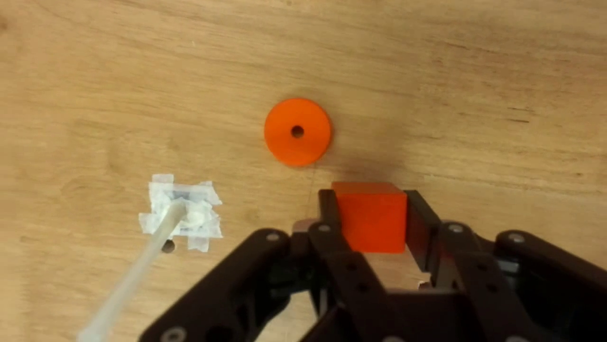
Q1. Along the viewing direction, how far away is the point at (190, 128)?
A1. 19.9 centimeters.

Q2. Where along the depth axis is the point at (528, 113), counting from the camera?
A2. 19.4 centimeters.

Q3. Along the viewing direction, how far away is the orange block located at (373, 232)?
A3. 16.0 centimeters.

Q4. Please tell me the depth of the point at (395, 262) as seen from the camera.
A4. 21.0 centimeters.

Q5. What depth would a depth sensor at the camera report for the point at (352, 95)?
A5. 19.4 centimeters.

Q6. Camera-to-point at (568, 154) range?
A6. 19.8 centimeters.

